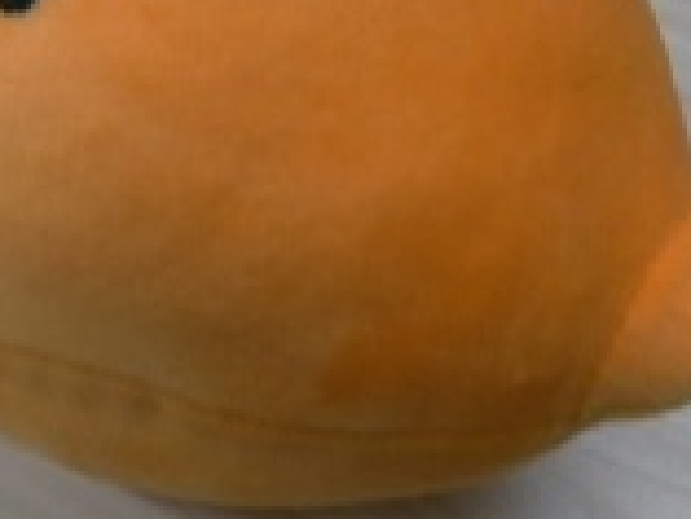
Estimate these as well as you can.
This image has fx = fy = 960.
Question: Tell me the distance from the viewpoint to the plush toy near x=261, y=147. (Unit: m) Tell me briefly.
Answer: Measured from the camera, the plush toy near x=261, y=147 is 0.115 m away.

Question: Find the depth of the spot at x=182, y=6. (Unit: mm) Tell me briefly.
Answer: The z-distance from the camera to the spot at x=182, y=6 is 113 mm.

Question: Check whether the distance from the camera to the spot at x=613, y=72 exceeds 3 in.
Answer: Yes.

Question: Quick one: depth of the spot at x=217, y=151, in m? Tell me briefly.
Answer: Seen from the camera, the spot at x=217, y=151 lies at a depth of 0.114 m.

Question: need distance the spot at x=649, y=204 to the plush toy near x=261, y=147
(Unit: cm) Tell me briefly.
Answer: The distance separating the spot at x=649, y=204 and the plush toy near x=261, y=147 is roughly 5.3 cm.

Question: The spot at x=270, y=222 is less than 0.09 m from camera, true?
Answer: No.

